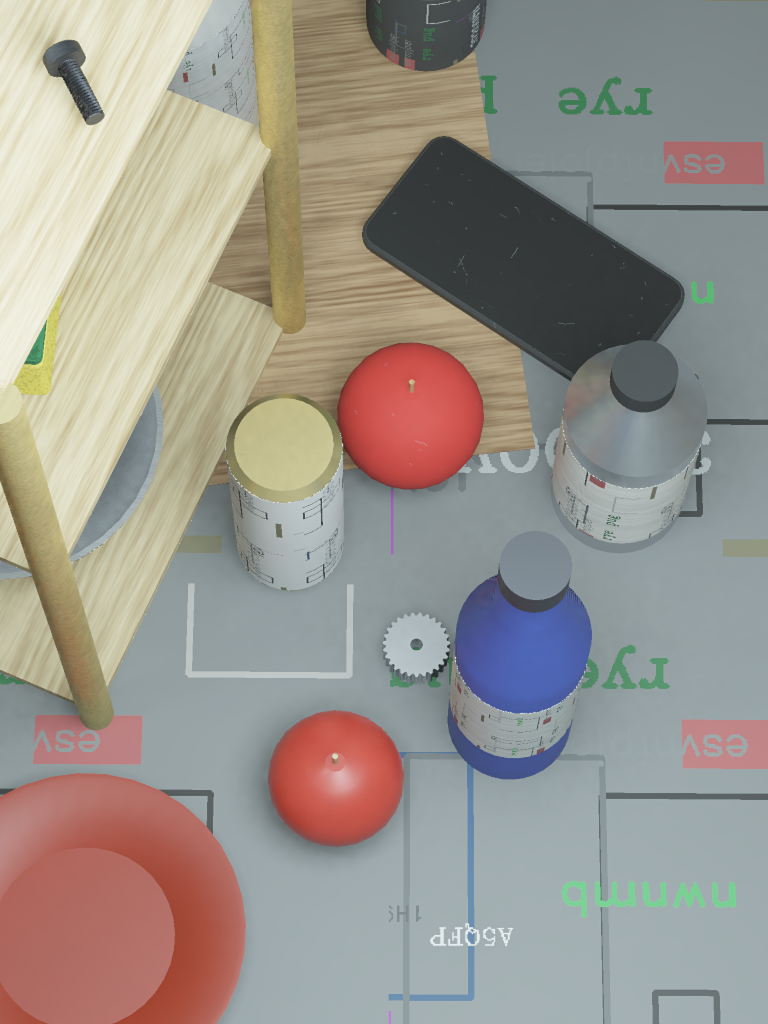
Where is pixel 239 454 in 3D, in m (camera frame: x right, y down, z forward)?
(-0.065, -0.026, 1.305)

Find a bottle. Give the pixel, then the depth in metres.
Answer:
(519, 661), 1.241 metres

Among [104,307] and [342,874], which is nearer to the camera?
[104,307]

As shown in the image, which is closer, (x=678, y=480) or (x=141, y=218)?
(x=141, y=218)

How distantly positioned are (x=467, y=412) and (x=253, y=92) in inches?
8.01

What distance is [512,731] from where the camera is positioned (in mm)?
1311

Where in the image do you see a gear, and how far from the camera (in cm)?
(410, 658), 139.8 cm

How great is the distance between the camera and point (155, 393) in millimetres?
1410

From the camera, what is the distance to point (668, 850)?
138.0cm

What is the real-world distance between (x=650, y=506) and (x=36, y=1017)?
1.232ft

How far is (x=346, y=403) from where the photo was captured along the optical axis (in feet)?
4.603

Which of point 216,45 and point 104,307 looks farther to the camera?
point 216,45

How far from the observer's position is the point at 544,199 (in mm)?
1488

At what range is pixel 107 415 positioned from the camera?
123.6 centimetres

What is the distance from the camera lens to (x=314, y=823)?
1337mm

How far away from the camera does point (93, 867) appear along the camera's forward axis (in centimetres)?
137.1

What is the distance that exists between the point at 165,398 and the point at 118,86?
0.396m

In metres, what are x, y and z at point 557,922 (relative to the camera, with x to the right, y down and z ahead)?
(0.082, 0.195, 1.368)

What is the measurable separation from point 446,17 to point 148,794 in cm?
42.2
